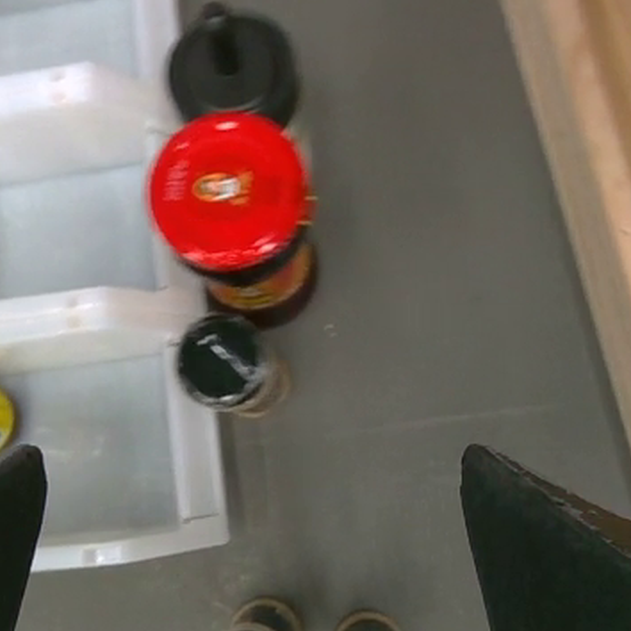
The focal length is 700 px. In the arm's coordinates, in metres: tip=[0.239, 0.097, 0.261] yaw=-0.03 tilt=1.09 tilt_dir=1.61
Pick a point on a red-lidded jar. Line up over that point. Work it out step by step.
Red-lidded jar: pixel (230, 200)
Spot straight below the gripper: (317, 496)
Offset right in the picture ≈ -0.025 m
Offset up in the picture ≈ 0.111 m
Picture right, in the arm's axes = (cos(yaw), sin(yaw)) = (cos(-0.03), sin(-0.03)) = (1.000, -0.030)
Picture up, in the arm's axes = (-sin(yaw), cos(yaw)) = (0.030, 1.000)
Move = offset right × picture right + offset up × picture up = -0.025 × (1.000, -0.030) + 0.111 × (0.030, 1.000) = (-0.022, 0.112) m
Target = tip + move = (0.239, 0.097) + (-0.022, 0.112) = (0.217, 0.209) m
Distance to move = √((-0.022)² + 0.112²) = 0.114 m
Lined up already (within 0.02 m)? 0.114 ≥ 0.02, so no
